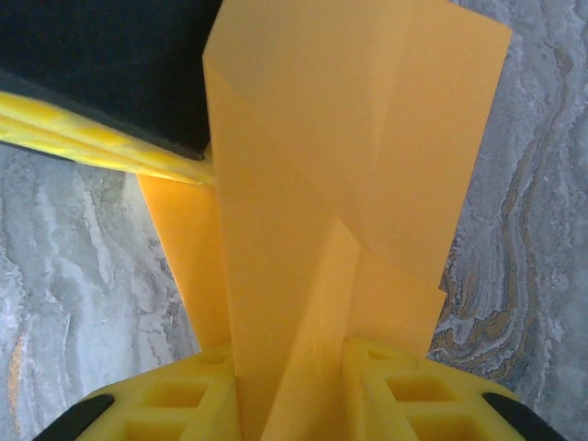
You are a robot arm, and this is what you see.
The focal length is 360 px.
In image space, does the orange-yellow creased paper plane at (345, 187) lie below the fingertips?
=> No.
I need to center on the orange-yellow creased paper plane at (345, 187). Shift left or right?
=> Right for the orange-yellow creased paper plane at (345, 187).
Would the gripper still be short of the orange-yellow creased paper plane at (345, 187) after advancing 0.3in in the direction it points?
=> Yes
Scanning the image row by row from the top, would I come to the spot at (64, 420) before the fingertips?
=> No.
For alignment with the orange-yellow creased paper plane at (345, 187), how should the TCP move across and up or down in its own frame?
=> You'd move 0.5in to the right and 1.6in up.
